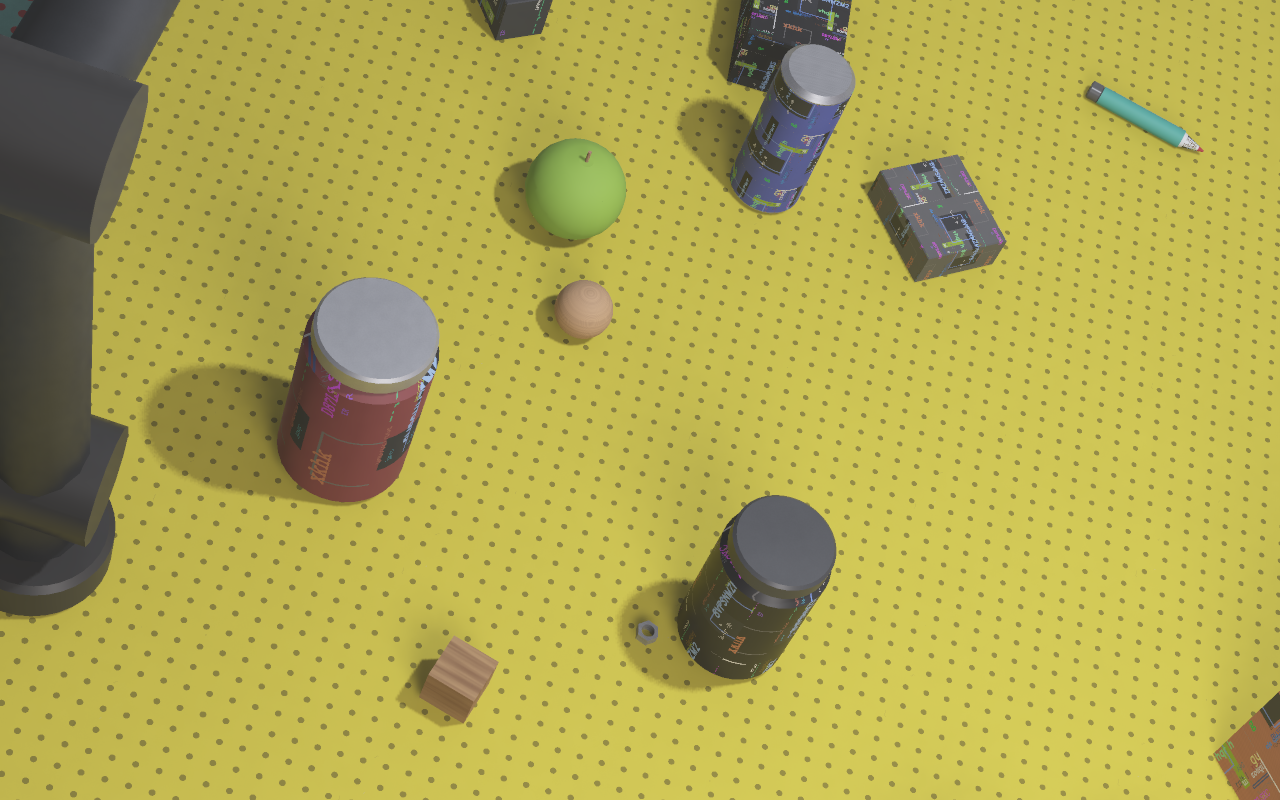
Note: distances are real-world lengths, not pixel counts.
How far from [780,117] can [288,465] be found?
16.53 inches

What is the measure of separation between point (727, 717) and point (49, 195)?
68.4 cm

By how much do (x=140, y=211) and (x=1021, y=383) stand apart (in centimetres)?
62.4

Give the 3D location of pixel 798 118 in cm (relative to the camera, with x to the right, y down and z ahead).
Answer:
(10.8, -19.2, 173.4)

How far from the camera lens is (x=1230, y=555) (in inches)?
69.65

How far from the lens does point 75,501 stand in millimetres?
1427

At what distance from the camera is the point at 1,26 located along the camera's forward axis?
250.8 centimetres

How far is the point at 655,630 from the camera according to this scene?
1.613m

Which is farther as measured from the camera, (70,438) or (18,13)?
(18,13)

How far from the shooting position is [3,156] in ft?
3.446

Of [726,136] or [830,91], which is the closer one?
[830,91]

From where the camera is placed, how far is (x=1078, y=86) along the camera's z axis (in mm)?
1973

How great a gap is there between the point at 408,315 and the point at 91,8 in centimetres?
44.7

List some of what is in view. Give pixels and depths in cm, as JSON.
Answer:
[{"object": "nut", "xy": [648, 627], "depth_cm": 161.7}, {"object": "jar", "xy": [358, 389], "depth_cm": 150.3}]

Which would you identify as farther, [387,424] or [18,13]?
[18,13]

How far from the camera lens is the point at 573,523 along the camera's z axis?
164.8cm

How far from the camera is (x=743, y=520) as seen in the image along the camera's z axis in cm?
153.2

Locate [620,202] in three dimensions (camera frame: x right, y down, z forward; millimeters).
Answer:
(-13, -135, 1740)
